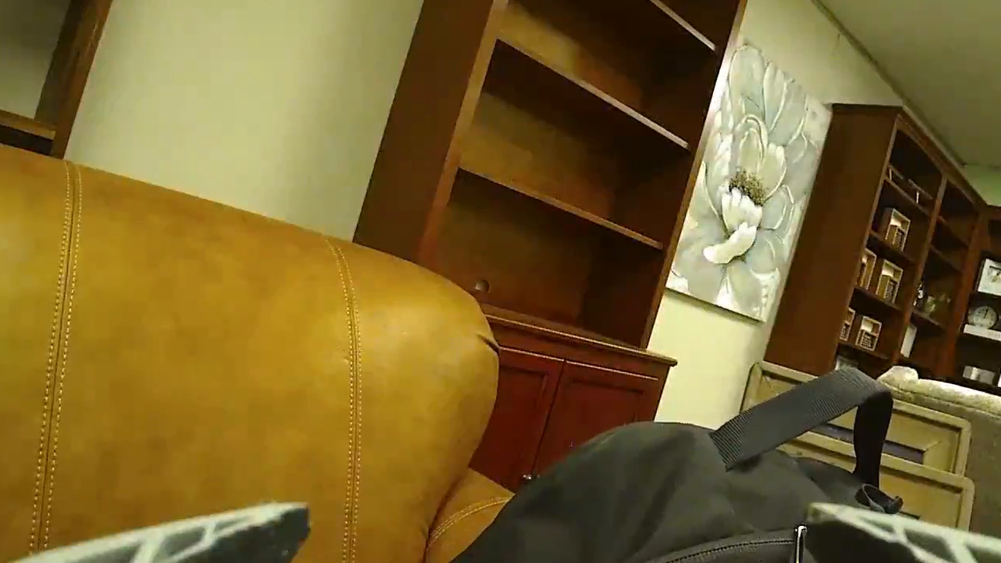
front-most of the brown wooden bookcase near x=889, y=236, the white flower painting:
The white flower painting.
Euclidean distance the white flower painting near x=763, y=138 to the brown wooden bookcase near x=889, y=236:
991 mm.
